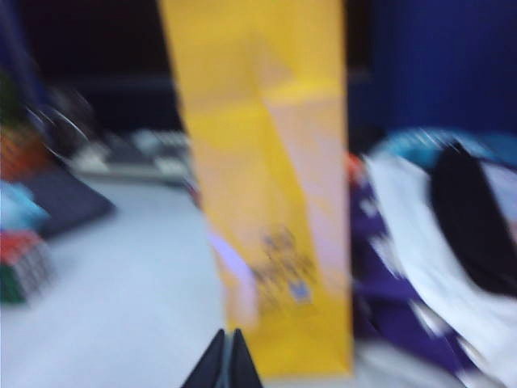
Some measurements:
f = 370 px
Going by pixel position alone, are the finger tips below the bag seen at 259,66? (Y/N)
Y

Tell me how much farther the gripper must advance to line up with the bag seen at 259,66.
15.1 centimetres

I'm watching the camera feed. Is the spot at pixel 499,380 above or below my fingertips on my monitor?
below

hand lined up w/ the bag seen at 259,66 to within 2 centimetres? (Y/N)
N

